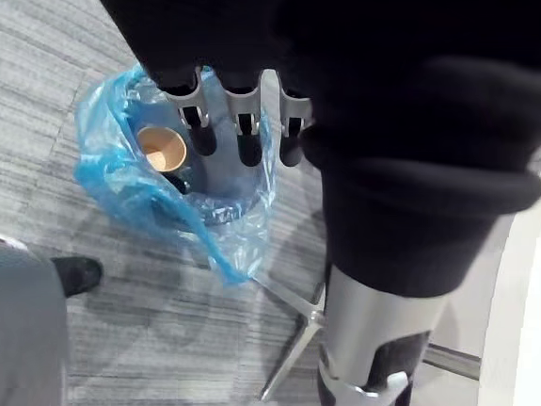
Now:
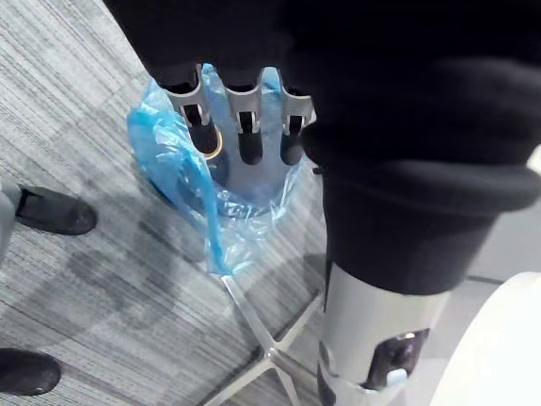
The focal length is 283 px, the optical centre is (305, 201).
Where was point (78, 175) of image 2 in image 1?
[63, 234]
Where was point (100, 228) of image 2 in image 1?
[108, 273]
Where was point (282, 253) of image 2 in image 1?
[290, 222]
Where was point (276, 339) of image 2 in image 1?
[314, 302]
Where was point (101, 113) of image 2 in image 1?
[52, 164]
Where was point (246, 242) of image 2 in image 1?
[249, 240]
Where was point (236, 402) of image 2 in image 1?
[299, 367]
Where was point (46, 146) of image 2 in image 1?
[19, 220]
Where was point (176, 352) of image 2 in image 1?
[229, 349]
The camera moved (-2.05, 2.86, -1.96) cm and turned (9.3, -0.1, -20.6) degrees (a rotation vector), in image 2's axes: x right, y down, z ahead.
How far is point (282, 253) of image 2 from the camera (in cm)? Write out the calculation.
In image 1: (290, 222)
Lens distortion: small
Without the rotation = (290, 222) rotated by (-9.3, 0.1, 20.6) degrees = (275, 261)
Disparity in y = 261 - 253 = 8 px, too small to triangulate
Depth by eye ≈ 73.7 cm
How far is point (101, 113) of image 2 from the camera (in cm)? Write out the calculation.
In image 1: (52, 164)
Lens distortion: small
Without the rotation = (52, 164) rotated by (-9.3, 0.1, 20.6) degrees = (81, 126)
Disparity in x = 81 - 101 = -20 px
Pixels from centre = 81 - 305 = -224 px
Depth = (focal length * move right - pixels from centre * move ahead) / disparity = (283 * (-2.05) - (-224) * (-1.96)) / (-20) = (-580.15 - 439.04) / (-20) = -1019.19 / (-20) = 51.0 cm
